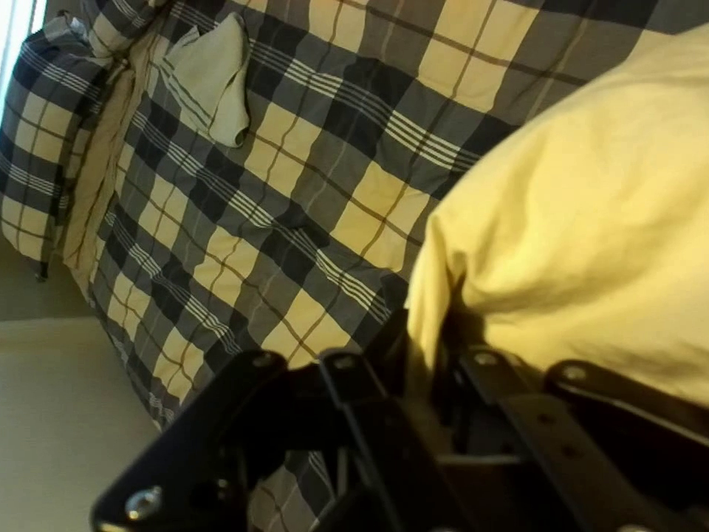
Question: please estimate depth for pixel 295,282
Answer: 42.5 inches

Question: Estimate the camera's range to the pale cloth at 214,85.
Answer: 45.9 inches

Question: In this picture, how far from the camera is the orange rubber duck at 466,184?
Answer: not in the image

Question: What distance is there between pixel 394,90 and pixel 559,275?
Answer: 33.3 inches

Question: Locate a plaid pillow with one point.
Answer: 41,148

